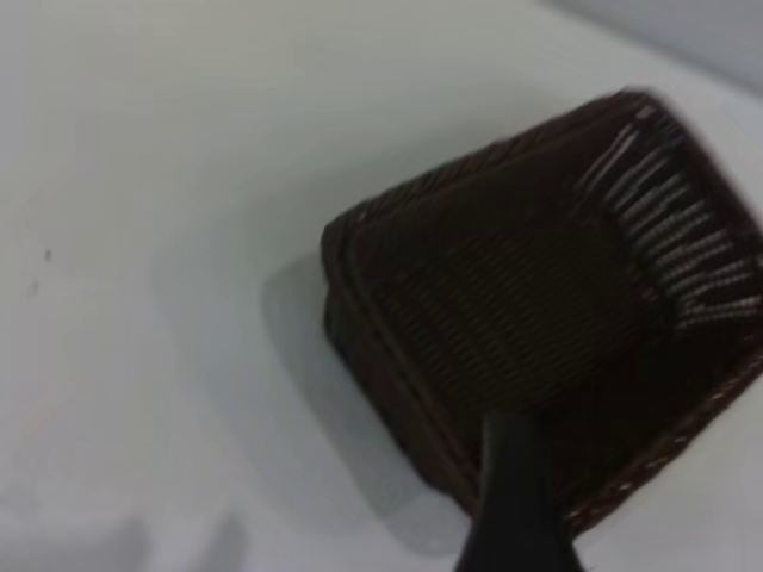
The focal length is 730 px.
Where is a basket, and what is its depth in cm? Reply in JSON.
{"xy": [563, 279], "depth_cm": 54.0}
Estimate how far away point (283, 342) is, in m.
0.451
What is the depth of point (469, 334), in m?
0.493
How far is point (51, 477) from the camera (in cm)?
37.8
